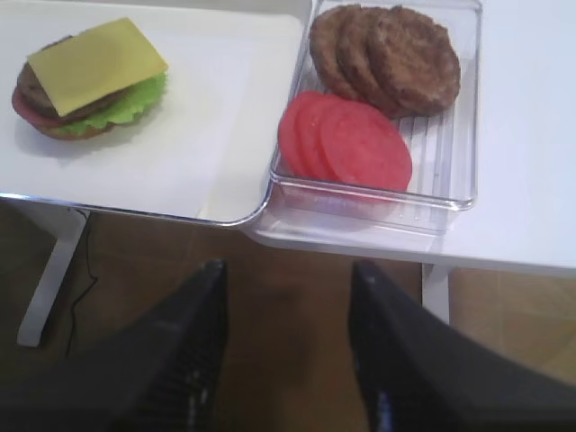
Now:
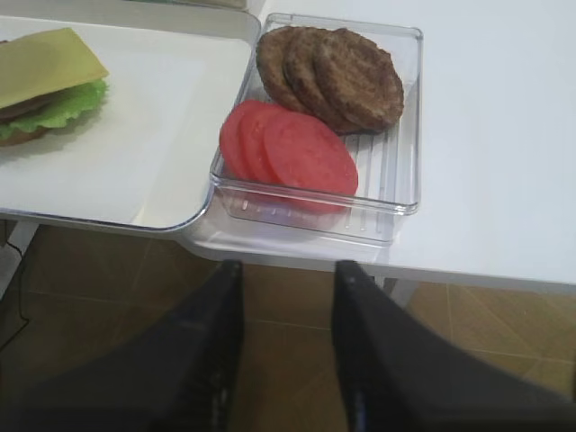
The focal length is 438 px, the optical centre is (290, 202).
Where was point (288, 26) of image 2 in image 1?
[340, 6]
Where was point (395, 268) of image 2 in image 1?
[448, 257]
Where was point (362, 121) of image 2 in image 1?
[417, 106]
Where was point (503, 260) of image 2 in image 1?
[561, 248]
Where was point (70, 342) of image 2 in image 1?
[136, 297]
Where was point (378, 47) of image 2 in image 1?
[434, 22]
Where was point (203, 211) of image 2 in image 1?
[264, 205]
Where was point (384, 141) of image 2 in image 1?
[439, 124]
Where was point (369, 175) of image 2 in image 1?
[423, 160]
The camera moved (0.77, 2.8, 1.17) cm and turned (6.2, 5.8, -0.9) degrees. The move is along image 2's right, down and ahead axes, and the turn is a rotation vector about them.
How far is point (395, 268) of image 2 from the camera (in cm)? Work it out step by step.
Match in image 1: (448, 257)
Lens distortion: small
Corrected for the turn = (448, 257) rotated by (-6.2, -5.8, 0.9) degrees = (401, 306)
Disparity in y = 306 − 268 = 38 px
Pixels from centre = 306 − 202 = 104 px
Depth = (focal length × move down − pixels from centre × move ahead) ÷ disparity = (438 × 2.8 − 104 × 1.17) ÷ 38 = (1226.4 − 121.68) ÷ 38 = 1104.72 ÷ 38 = 29.1 cm
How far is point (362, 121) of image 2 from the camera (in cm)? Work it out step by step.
Match in image 1: (417, 106)
Lens distortion: small
Corrected for the turn = (417, 106) rotated by (-6.2, -5.8, 0.9) degrees = (369, 158)
Disparity in y = 158 − 121 = 37 px
Pixels from centre = 158 − 202 = -44 px
Depth = (focal length × move down − pixels from centre × move ahead) ÷ disparity = (438 × 2.8 − (-44) × 1.17) ÷ 37 = (1226.4 − (-51.48)) ÷ 37 = 1277.88 ÷ 37 = 34.5 cm
